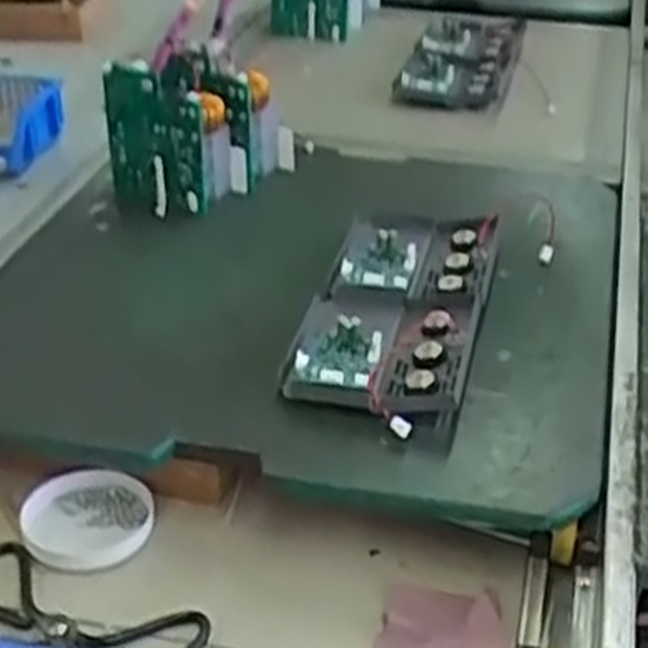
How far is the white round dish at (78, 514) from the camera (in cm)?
87.4
